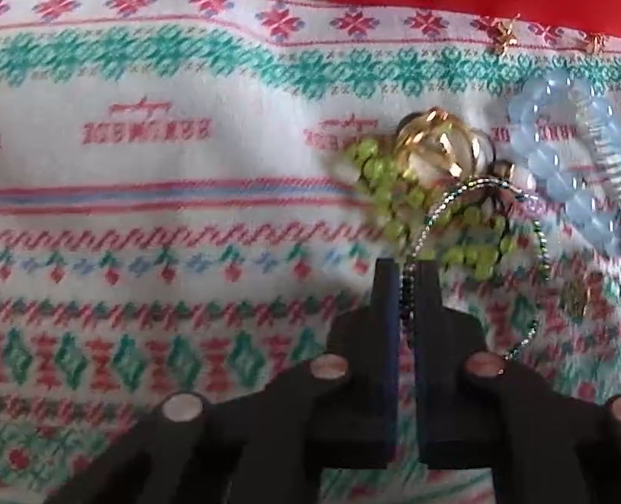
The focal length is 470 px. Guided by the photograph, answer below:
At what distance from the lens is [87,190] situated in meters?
0.129

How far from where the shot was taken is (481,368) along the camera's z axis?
0.080 metres

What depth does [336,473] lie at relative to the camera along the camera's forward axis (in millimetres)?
120

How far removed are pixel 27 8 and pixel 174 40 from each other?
6.1 cm

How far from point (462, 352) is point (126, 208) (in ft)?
0.323

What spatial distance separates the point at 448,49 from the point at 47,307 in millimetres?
161

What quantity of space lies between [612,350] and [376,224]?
3.55 inches

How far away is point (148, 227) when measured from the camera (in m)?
0.130

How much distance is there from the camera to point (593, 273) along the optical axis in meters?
0.140

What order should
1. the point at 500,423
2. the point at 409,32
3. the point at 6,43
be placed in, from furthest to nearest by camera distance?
the point at 409,32 > the point at 6,43 > the point at 500,423

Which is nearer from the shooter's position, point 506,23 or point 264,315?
point 264,315

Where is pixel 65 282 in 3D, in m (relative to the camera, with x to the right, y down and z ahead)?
(-0.073, 0.012, 0.127)

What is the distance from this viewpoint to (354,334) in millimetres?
97

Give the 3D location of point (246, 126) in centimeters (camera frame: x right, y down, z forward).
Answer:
(-2.0, -3.6, 13.5)

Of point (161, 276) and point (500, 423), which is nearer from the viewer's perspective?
point (500, 423)

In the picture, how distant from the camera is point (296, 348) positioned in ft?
0.428

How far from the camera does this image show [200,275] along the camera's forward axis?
0.129 metres

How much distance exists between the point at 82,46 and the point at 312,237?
0.311 feet

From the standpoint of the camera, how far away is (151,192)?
13.1 centimetres

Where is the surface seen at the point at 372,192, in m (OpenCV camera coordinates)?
(0.019, -0.018, 0.142)

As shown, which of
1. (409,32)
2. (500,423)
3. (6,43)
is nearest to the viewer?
(500,423)

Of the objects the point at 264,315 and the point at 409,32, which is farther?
the point at 409,32
